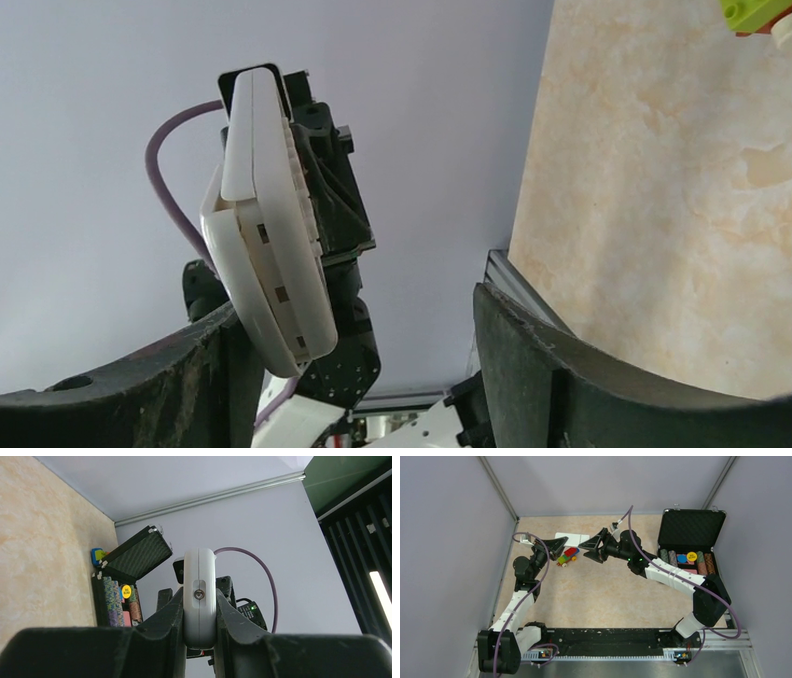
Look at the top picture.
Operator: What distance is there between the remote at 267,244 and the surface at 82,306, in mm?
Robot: About 715 mm apart.
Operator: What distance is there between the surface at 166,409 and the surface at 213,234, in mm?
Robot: About 34 mm apart.
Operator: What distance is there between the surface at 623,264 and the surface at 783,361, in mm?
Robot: About 160 mm apart.
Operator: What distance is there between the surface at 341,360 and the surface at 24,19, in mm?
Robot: About 523 mm apart.
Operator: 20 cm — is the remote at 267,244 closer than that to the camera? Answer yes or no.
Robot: yes
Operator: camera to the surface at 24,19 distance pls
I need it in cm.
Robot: Looks like 51 cm.
